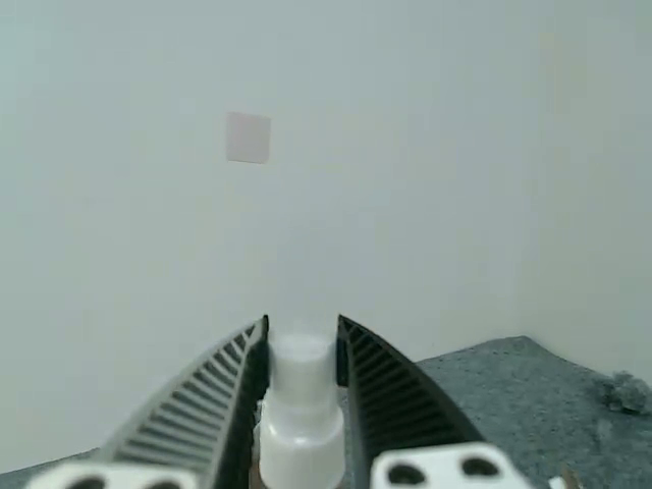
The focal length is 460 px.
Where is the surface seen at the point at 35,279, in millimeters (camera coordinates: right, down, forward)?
(-297, 33, 473)

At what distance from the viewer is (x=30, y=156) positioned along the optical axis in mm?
438

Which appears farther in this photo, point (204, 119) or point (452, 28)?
point (452, 28)

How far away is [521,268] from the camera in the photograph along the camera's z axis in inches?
33.50

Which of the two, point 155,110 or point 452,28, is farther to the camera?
point 452,28

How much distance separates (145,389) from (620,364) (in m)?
0.730

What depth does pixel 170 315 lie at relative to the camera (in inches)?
21.73

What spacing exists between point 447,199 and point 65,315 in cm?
55.1

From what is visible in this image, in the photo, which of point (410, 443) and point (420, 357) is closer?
point (410, 443)

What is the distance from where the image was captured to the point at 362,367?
0.107 m

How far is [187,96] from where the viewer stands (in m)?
0.492

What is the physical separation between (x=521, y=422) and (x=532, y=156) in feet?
1.456

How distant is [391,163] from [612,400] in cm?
48.6

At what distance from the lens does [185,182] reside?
0.522 metres

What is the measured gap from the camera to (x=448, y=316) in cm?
79.0

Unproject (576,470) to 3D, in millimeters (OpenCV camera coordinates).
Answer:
(304, 269, 556)

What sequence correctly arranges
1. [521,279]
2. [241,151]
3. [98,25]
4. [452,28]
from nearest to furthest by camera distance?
[98,25], [241,151], [452,28], [521,279]

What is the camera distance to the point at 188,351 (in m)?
0.574

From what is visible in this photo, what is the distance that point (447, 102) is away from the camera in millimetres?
689

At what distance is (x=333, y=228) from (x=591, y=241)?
450mm

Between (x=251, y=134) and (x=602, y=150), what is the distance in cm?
56.7

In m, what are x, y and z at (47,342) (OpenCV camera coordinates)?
(-0.297, 0.102, 0.494)

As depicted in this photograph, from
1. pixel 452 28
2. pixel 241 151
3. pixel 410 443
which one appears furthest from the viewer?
pixel 452 28
